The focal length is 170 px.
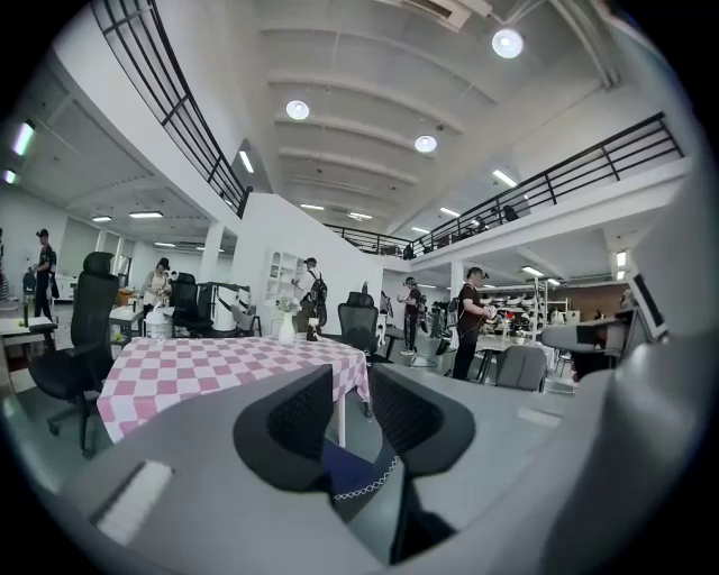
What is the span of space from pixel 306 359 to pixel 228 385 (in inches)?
15.78

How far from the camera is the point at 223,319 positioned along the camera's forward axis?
95.55 inches

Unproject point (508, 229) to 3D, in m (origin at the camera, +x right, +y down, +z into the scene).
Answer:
(2.939, -1.049, 2.473)

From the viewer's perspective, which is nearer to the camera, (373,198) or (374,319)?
(374,319)

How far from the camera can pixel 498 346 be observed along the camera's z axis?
1289mm

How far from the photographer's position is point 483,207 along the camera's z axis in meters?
3.669

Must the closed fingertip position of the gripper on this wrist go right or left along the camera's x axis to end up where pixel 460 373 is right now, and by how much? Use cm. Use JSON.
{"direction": "right", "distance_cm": 125.2}

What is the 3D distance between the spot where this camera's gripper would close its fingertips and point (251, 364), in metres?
0.738

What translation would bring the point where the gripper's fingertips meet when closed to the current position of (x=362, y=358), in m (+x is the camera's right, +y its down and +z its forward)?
(0.044, 0.403, 0.877)

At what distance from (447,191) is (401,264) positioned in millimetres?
3213

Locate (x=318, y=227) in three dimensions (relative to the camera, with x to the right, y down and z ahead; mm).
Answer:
(-904, -1466, 4153)

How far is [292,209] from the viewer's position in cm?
397.2

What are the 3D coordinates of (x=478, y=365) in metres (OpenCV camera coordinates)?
(2.326, 1.522, 2.575)

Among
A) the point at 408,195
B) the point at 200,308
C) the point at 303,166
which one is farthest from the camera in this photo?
the point at 408,195

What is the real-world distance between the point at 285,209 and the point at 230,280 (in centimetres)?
224.2

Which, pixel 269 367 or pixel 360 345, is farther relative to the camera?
pixel 360 345

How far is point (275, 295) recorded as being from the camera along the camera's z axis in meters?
3.269

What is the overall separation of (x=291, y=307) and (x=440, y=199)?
7.499 m

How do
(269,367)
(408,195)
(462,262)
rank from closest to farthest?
(269,367)
(462,262)
(408,195)

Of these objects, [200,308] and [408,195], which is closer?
[200,308]

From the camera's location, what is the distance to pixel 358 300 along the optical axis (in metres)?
1.978

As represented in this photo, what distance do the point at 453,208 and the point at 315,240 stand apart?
6.431 meters

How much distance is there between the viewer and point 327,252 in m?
4.158

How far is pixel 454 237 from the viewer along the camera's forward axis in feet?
15.532

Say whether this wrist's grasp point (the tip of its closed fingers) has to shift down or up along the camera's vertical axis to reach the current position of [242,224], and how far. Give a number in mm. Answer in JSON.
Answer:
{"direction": "up", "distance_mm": 1640}

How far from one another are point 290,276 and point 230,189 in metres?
2.808

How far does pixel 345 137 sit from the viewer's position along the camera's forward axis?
4596mm
